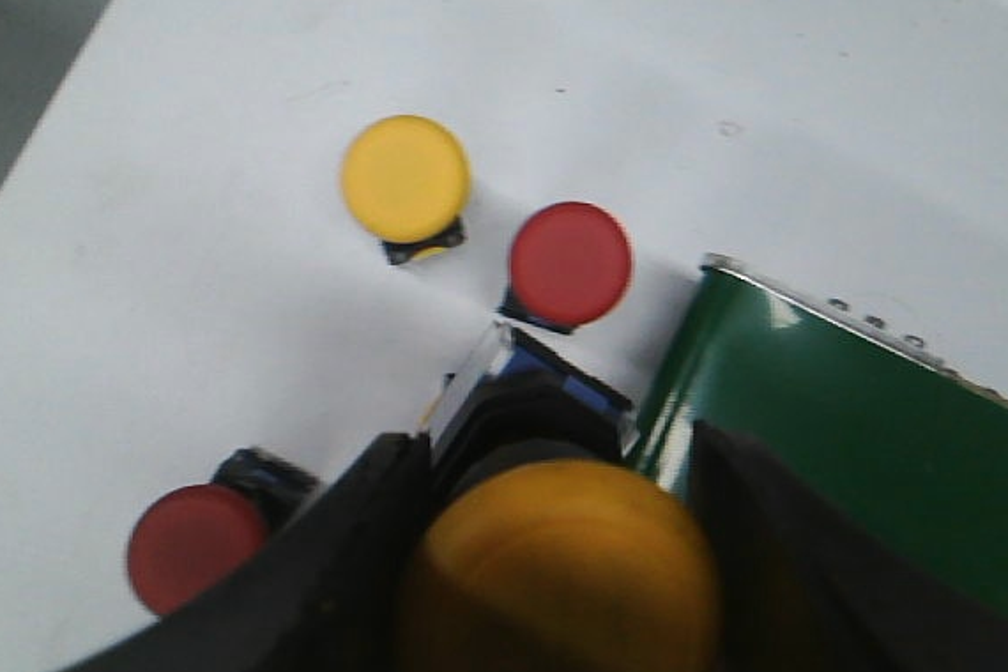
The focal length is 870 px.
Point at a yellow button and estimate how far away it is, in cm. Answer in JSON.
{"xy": [404, 167], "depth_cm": 25.7}
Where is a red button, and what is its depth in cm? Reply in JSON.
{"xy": [204, 529], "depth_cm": 24.4}
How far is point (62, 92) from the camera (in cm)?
32.0
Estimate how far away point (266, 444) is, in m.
0.32
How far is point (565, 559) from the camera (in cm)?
9.6
